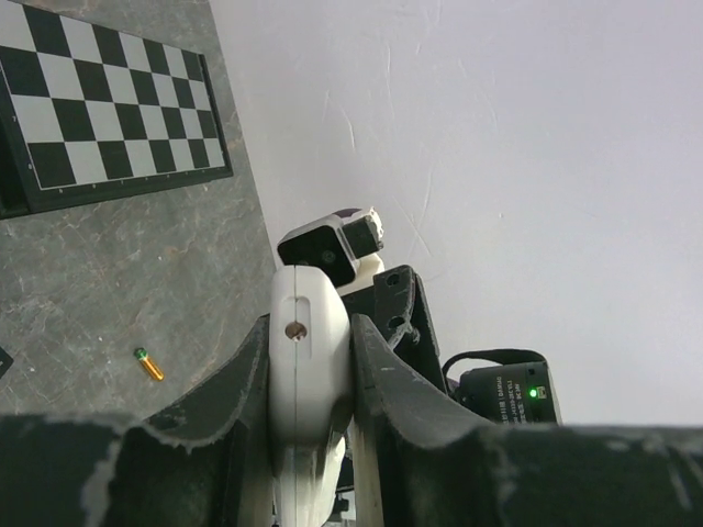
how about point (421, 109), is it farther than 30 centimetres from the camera yep
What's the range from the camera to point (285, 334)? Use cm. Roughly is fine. about 11 centimetres
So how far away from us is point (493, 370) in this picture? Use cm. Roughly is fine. about 30 centimetres
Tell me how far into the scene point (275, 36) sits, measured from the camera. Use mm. about 733 millimetres
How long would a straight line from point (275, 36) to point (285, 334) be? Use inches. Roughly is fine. about 29 inches
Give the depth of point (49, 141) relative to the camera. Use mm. about 356 millimetres
